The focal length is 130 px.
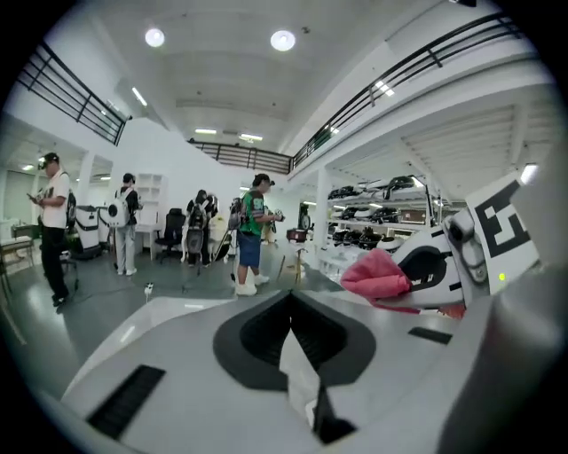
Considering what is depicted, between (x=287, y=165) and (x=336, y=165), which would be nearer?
(x=336, y=165)

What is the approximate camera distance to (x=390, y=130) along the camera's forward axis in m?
1.30

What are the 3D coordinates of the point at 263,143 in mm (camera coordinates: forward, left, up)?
(5450, 1090, 3675)

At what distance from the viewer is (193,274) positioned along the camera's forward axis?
7.004ft

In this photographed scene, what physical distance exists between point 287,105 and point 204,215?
4711mm

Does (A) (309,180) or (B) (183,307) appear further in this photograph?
(A) (309,180)

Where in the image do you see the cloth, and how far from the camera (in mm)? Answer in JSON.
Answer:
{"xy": [376, 274], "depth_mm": 130}

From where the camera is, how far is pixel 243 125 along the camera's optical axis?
475.7cm

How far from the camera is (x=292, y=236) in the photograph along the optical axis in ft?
7.08

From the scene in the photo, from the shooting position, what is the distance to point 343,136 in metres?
2.08

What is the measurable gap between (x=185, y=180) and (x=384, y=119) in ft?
13.43

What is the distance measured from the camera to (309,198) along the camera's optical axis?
214.90 inches

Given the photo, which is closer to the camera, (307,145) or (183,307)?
(183,307)

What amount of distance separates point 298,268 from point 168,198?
11.027ft

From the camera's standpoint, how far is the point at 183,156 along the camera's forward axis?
2595 mm

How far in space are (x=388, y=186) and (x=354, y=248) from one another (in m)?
1.07

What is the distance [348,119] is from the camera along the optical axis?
2.25 m

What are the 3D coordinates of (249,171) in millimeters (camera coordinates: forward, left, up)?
(4586, 1361, 1932)
